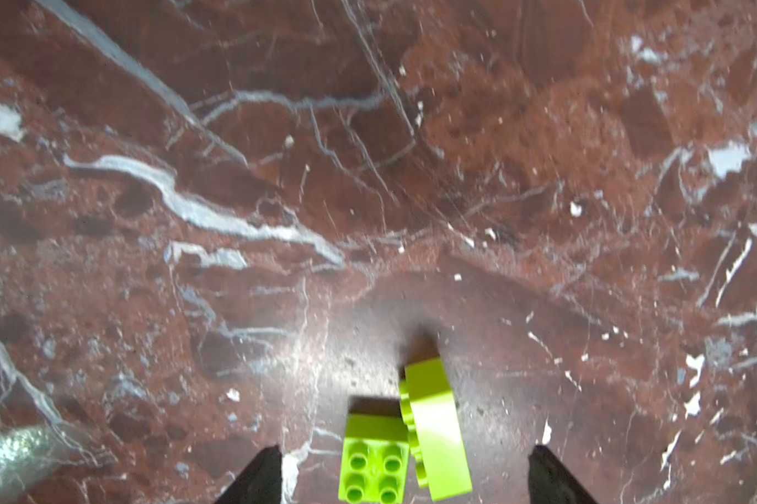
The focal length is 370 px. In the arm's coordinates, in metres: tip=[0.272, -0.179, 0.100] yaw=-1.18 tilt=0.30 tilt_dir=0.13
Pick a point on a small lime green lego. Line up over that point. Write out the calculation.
Small lime green lego: at (429, 407)
Where the gripper would land: (384, 333)
Gap right in the image ≈ 0.019 m
Gap up in the image ≈ -0.021 m
Image right, in the arm's axes = (cos(yaw), sin(yaw)) = (cos(-1.18), sin(-1.18)) = (0.381, -0.925)
Image up, in the arm's axes = (-sin(yaw), cos(yaw)) = (0.925, 0.381)
Move = gap right * image right + gap up * image up = 0.019 * (0.381, -0.925) + (-0.021) * (0.925, 0.381) = (-0.012, -0.026) m
Goal = tip + move = (0.272, -0.179) + (-0.012, -0.026) = (0.260, -0.205) m
Length of the move = sqrt((-0.012)^2 + (-0.026)^2) = 0.029 m
Lined up before the move (within 0.02 m)? 0.029 >= 0.02, so no
